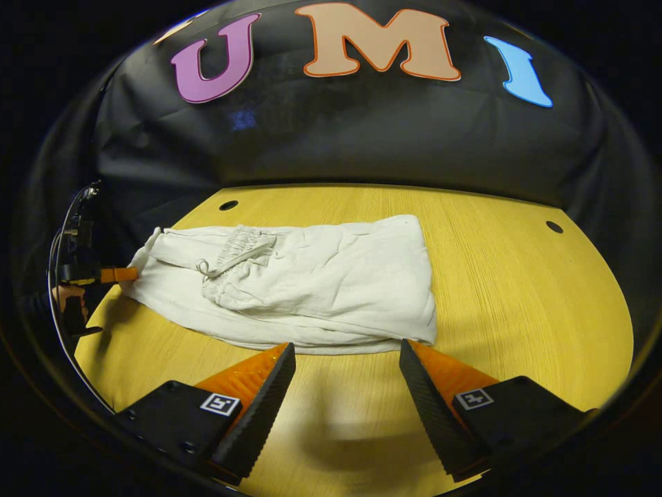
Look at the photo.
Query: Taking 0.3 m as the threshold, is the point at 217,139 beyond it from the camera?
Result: Yes
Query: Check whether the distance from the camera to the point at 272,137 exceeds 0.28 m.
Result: Yes
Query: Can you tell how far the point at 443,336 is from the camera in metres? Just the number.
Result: 0.214
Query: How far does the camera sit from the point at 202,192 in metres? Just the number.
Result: 0.722
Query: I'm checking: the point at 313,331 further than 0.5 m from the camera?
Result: No
